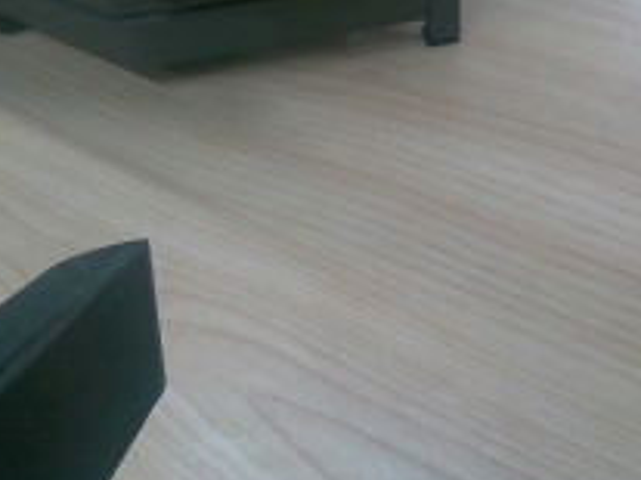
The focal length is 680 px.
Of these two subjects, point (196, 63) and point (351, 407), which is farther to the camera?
point (196, 63)

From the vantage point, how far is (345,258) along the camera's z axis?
0.643ft

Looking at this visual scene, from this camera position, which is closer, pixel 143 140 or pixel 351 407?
pixel 351 407

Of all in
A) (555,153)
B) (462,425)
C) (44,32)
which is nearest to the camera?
(462,425)

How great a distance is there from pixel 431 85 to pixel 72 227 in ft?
0.438

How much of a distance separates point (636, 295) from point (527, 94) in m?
0.097

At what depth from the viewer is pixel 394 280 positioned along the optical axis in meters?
0.187

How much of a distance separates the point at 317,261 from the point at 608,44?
15.2cm

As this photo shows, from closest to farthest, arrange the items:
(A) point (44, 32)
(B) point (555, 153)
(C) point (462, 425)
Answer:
1. (C) point (462, 425)
2. (B) point (555, 153)
3. (A) point (44, 32)

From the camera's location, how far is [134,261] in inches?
3.43

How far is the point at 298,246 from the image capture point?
7.98 inches

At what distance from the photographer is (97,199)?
0.232 meters

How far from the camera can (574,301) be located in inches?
6.76

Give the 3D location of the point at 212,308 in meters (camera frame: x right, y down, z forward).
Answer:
(-0.029, 0.019, 0.192)

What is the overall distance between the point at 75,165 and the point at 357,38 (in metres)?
0.121

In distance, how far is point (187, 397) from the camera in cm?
17.3

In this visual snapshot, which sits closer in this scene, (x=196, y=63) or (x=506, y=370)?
(x=506, y=370)

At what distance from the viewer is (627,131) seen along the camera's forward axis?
0.214m

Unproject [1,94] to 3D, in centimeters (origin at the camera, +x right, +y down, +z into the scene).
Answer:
(-12.8, -5.9, 29.0)

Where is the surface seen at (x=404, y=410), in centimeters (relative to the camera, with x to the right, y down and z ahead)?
(2.0, 4.0, 15.9)

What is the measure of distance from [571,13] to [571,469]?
0.203 meters

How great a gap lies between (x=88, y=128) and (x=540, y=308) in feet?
0.588

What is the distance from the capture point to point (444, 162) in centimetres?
21.8
